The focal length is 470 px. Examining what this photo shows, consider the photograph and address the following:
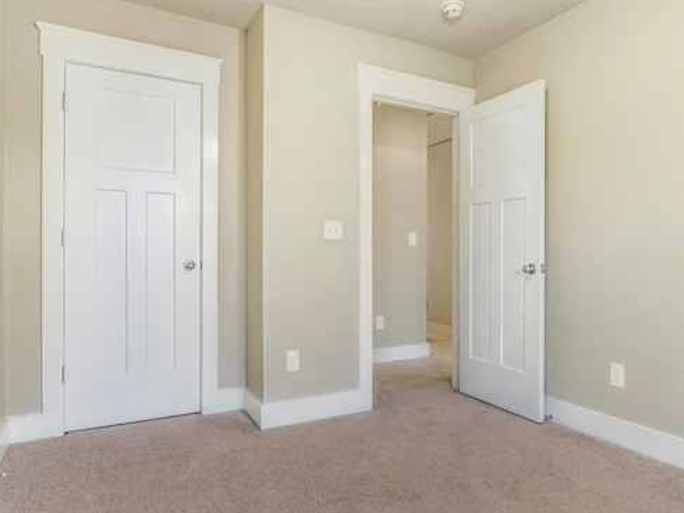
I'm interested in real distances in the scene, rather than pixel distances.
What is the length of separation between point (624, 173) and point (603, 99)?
1.41 feet

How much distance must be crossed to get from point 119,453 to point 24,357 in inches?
29.4

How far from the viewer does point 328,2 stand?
2.69m

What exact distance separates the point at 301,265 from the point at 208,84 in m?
1.26

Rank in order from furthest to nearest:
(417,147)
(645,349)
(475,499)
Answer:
(417,147) > (645,349) > (475,499)

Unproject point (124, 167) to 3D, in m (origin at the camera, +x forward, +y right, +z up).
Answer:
(2.81, -1.23, 0.50)

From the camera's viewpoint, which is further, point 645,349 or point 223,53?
point 223,53

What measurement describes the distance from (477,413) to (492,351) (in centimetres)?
40

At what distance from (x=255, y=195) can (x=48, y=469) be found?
1.66m

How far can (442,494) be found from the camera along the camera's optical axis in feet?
6.24

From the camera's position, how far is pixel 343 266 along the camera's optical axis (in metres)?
2.96

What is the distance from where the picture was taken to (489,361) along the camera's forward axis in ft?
9.93

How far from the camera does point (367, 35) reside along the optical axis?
3.03 meters

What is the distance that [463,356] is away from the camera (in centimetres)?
328

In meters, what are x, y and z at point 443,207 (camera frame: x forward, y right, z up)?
(5.70, 1.25, 0.60)

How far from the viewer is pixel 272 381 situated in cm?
277

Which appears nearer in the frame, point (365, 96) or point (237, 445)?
point (237, 445)

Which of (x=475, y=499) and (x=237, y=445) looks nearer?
(x=475, y=499)

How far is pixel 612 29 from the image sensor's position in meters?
2.39

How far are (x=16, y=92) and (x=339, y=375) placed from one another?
232cm

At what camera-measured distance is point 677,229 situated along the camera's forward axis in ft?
6.86

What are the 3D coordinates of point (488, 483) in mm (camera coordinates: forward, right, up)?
(1983, 626, -965)

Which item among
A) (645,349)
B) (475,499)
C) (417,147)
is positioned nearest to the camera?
(475,499)
